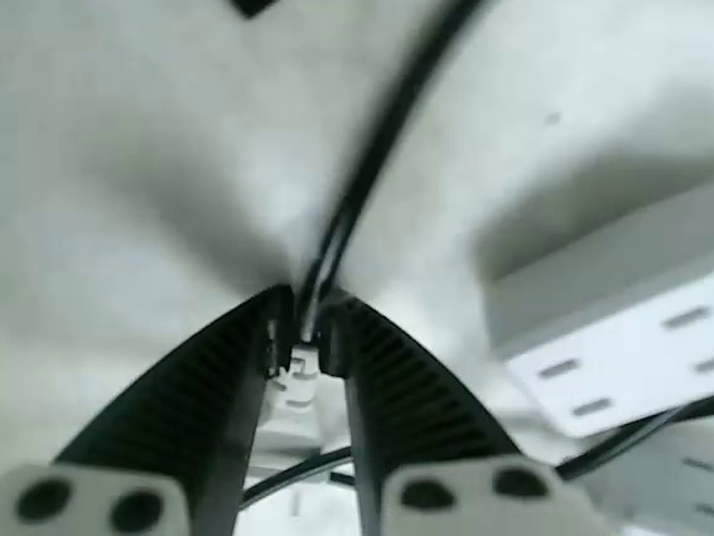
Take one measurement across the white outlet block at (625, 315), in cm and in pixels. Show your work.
Actual span ~ 3.6 cm
Edges: (597, 229), (657, 411)
Span in pixels = sqrt((657 - 597)**2 + (411 - 229)**2) = 192 px
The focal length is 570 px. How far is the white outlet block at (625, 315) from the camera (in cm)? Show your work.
Distance = focal length * actual span / span in pixels = 570 * 3.6 / 192 = 10.7 cm
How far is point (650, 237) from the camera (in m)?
0.101
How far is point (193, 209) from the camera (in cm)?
11.0
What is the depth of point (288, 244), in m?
0.112
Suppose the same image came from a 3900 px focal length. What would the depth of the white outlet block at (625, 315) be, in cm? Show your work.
Distance = focal length * actual span / span in pixels = 3900 * 3.6 / 192 = 73.1 cm
